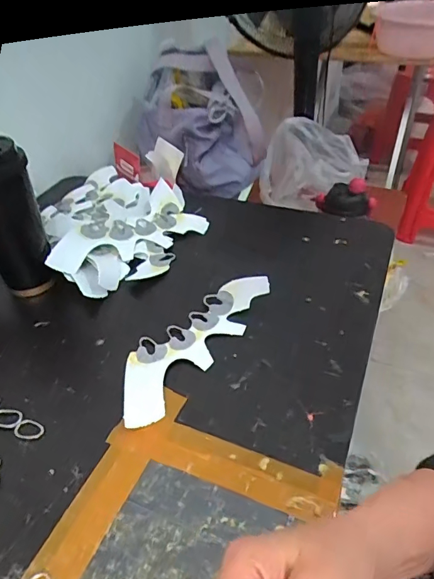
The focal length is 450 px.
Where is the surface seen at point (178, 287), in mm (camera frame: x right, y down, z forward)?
(-51, -3, 590)

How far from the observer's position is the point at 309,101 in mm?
1487

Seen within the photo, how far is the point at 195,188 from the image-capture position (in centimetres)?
97.0

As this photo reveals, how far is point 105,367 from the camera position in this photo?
1.599 ft

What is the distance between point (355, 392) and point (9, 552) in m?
0.332

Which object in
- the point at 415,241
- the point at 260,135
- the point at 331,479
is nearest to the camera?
the point at 331,479

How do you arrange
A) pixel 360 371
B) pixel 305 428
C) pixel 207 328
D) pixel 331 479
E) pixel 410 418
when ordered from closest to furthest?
1. pixel 331 479
2. pixel 305 428
3. pixel 360 371
4. pixel 207 328
5. pixel 410 418

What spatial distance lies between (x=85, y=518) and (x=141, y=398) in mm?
117

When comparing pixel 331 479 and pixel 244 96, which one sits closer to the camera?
pixel 331 479

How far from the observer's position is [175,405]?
448 mm

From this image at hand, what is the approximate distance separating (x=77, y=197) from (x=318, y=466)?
1.955 ft

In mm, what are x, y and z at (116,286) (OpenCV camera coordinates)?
(-134, -4, 596)

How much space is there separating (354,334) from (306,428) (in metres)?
0.138

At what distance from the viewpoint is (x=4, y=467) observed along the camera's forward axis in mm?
409

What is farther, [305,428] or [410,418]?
[410,418]

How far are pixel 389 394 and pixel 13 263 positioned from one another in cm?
109.2

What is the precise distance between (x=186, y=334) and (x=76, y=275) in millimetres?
179

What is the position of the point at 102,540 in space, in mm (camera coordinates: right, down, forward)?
(-91, 199, 355)

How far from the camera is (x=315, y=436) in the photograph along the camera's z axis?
41.5 centimetres

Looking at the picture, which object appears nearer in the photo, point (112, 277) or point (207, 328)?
point (207, 328)

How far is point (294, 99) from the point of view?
1442mm

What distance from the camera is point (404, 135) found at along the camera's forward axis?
256.4cm

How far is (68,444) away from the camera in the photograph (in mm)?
422
